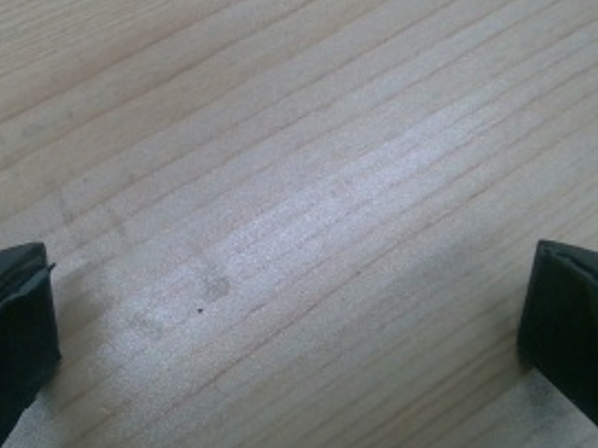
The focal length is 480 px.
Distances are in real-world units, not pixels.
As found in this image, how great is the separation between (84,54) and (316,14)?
0.059 m

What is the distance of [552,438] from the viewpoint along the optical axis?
3.88 inches

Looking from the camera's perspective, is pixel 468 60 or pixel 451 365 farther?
pixel 468 60

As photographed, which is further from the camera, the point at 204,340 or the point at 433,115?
the point at 433,115

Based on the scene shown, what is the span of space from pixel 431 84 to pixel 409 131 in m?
0.014

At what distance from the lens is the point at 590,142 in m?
0.121

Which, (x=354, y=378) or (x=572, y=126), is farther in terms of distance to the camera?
(x=572, y=126)

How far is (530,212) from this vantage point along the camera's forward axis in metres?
0.114

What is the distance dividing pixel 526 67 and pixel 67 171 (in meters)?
0.114

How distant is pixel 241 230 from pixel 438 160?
1.91 inches

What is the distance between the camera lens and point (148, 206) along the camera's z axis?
0.103 metres

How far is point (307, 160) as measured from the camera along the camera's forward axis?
0.364 feet

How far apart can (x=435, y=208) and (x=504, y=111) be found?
0.104 feet

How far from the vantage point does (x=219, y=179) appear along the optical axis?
0.107m

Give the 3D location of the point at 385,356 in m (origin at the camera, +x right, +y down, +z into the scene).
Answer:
(0.017, 0.027, 0.099)

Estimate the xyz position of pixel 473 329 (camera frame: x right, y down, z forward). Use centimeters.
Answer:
(3.5, 2.2, 10.4)

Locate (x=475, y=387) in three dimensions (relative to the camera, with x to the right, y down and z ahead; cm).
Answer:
(3.5, 3.3, 10.0)

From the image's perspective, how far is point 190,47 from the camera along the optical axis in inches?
4.60

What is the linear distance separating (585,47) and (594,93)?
14mm

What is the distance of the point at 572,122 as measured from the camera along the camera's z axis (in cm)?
12.3

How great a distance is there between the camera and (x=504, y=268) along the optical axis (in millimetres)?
109
